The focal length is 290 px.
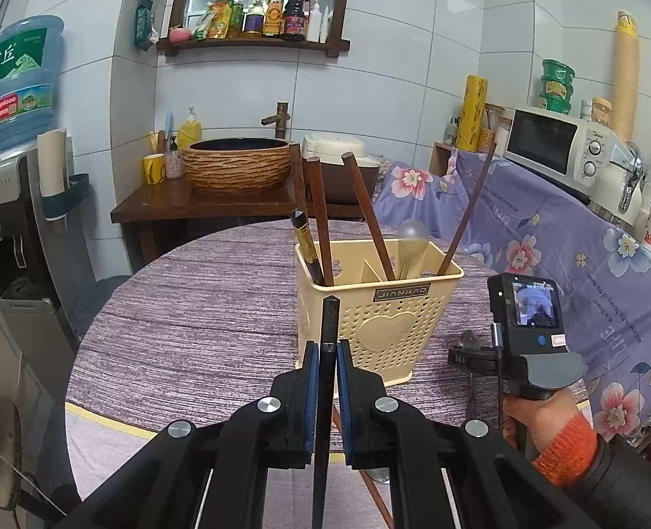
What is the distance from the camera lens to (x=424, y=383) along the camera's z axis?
12.42 inches

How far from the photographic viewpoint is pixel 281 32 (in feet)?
2.702

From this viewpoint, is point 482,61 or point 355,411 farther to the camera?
point 482,61

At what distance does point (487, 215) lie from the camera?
952 mm

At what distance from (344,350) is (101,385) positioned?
0.322 m

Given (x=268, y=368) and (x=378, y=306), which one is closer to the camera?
(x=378, y=306)

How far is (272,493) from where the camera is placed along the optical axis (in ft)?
0.628

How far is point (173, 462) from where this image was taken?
50mm

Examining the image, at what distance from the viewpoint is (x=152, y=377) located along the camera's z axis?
10.86 inches

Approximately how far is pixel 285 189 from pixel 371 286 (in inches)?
29.87

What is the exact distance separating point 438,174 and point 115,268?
1442 millimetres

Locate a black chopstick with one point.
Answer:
(324, 407)

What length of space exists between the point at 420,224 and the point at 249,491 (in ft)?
0.953

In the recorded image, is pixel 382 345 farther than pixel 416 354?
No

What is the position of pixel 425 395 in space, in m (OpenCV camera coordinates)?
(0.116, 0.152, 0.300)

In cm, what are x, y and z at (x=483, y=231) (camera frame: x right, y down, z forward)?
(58.6, -12.6, 96.1)

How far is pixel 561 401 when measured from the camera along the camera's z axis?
18.1cm

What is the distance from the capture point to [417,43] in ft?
3.278
